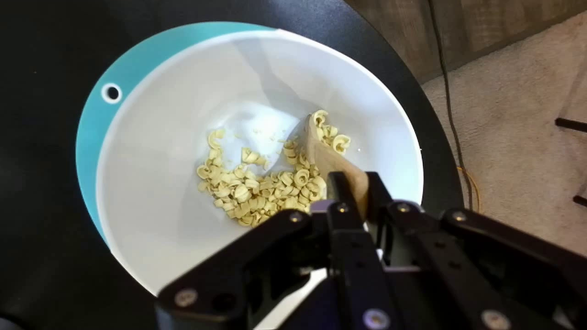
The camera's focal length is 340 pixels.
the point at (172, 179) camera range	14.6 inches
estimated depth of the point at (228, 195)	16.2 inches
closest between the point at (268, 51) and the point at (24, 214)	The point at (268, 51)
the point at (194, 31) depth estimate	9.9 inches
